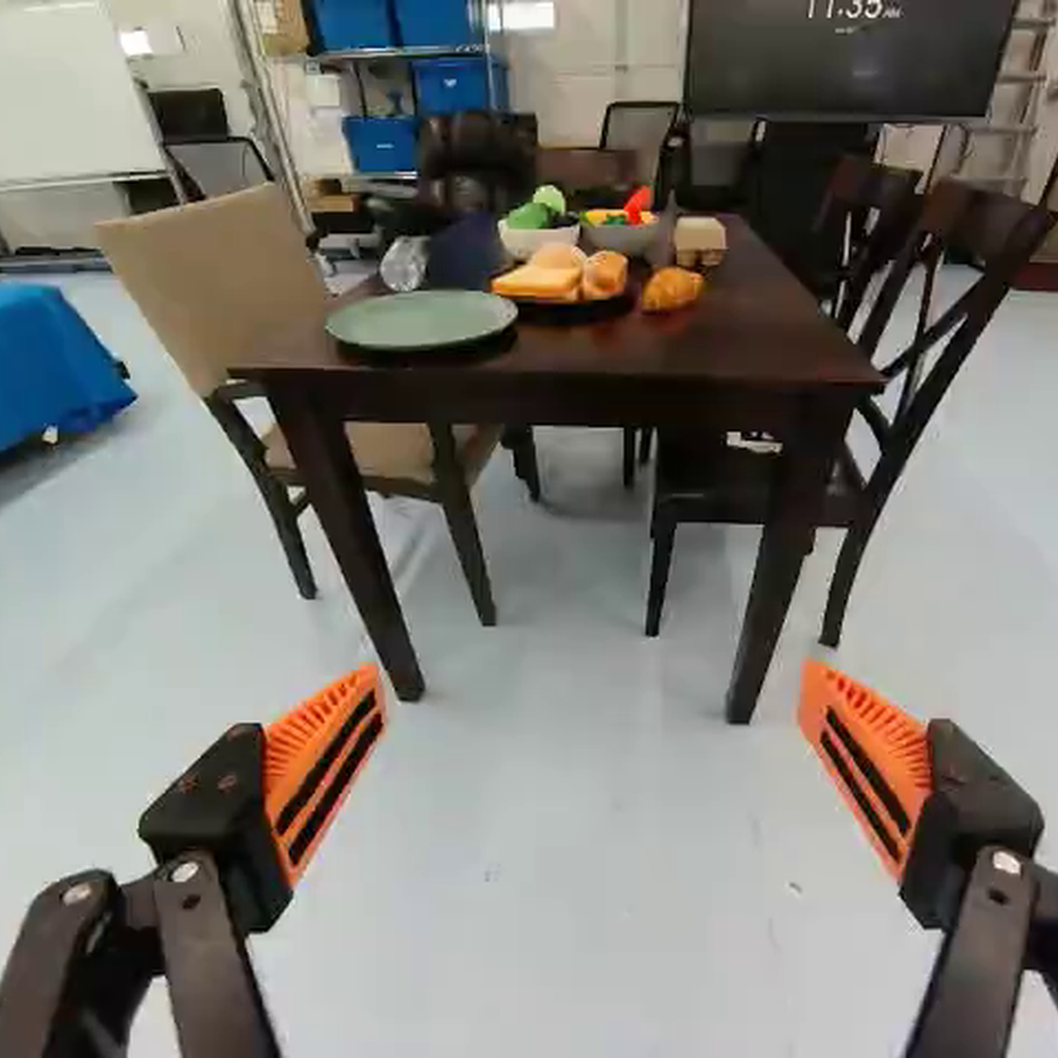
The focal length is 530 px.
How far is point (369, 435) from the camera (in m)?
1.063
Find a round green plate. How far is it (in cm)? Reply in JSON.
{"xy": [422, 320], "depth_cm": 72.4}
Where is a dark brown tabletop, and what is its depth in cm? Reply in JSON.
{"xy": [759, 329], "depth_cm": 71.3}
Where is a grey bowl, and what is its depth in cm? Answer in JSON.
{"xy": [629, 239], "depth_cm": 100.8}
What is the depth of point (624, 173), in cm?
144.1
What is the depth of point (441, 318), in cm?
73.1
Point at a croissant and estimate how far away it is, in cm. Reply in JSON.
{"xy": [673, 289], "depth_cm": 76.9}
